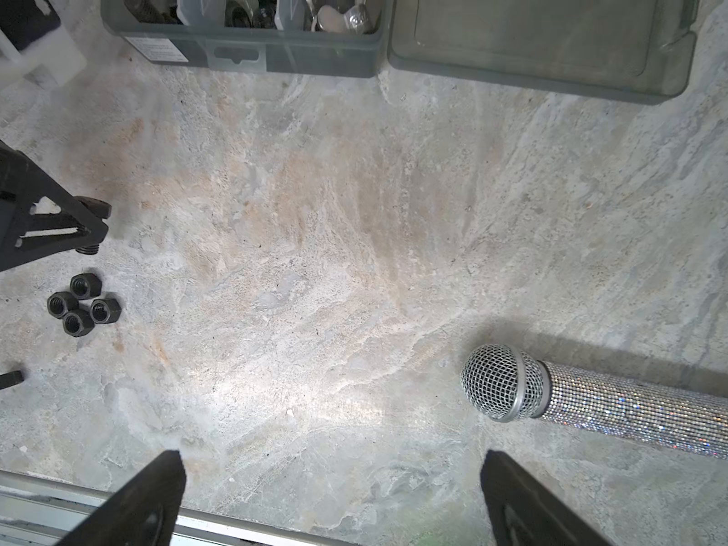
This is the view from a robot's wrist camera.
The side of the gripper that the glittery microphone at pixel (504, 387) is on is the right.
The gap from the gripper tips to the white sticker at pixel (157, 49) is around 293 millimeters.
Moving straight along its axis, the tool tip reaches the level of the glittery microphone at pixel (504, 387) after 89 millimeters.
